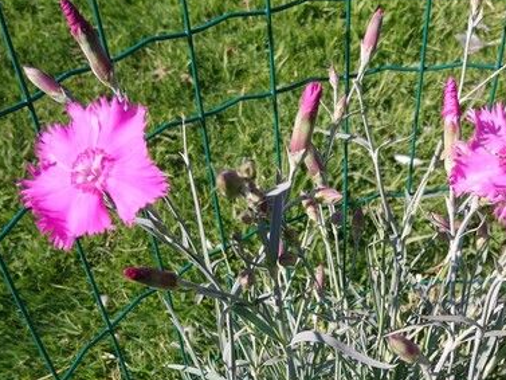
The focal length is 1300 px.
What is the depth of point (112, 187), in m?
0.326
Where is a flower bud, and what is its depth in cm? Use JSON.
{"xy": [89, 43], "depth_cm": 35.0}
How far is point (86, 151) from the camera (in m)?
0.332
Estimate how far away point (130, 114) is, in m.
0.334
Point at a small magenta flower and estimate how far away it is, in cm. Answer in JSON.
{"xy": [91, 171], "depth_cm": 32.8}
